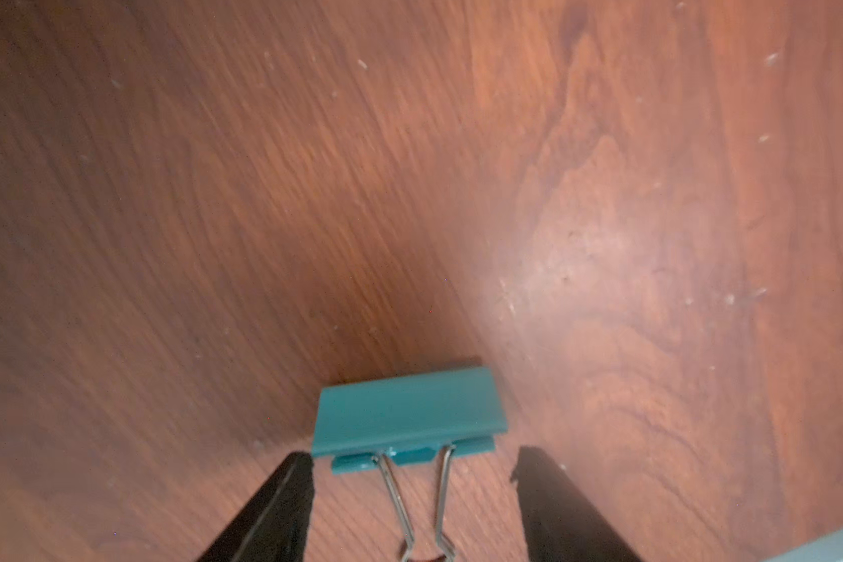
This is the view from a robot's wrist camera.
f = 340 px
what depth is the teal folded-metal binder clip at pixel 397,420 at
(in inches) Just the number.
3.7
vertical distance from gripper axis to the teal folded-metal binder clip at pixel 397,420 (end-effector frame), in inches?
up 0.4
